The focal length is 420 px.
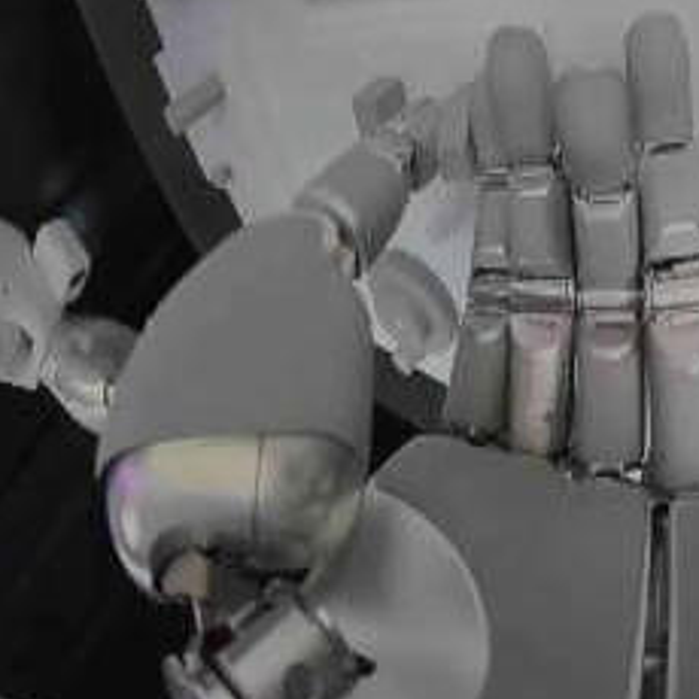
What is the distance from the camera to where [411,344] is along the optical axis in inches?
9.46

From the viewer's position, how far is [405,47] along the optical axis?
0.13 metres

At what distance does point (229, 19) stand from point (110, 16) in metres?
0.32

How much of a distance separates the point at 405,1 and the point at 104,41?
532 millimetres

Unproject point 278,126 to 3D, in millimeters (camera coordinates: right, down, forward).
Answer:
(-45, -101, 223)

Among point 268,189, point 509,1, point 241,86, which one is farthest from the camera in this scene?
point 268,189

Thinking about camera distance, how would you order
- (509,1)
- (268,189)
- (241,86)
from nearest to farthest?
(509,1) < (241,86) < (268,189)

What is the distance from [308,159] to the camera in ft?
0.73

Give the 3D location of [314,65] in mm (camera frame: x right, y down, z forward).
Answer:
(-19, -103, 170)

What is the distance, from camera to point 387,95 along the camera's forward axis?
127 mm

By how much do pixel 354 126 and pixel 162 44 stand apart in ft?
0.84

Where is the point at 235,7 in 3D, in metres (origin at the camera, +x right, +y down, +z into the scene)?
(-0.068, -0.141, 0.184)

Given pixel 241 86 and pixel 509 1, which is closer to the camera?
pixel 509 1

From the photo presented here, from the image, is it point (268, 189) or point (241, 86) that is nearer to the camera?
point (241, 86)

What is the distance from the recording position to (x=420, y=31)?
4.70 inches

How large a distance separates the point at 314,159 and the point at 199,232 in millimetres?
429

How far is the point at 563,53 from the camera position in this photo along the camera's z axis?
0.09 meters

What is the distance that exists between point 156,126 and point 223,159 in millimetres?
243

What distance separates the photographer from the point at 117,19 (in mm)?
365

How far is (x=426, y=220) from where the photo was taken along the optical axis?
0.18 m

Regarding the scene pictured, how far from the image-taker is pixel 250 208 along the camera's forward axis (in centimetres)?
32.5
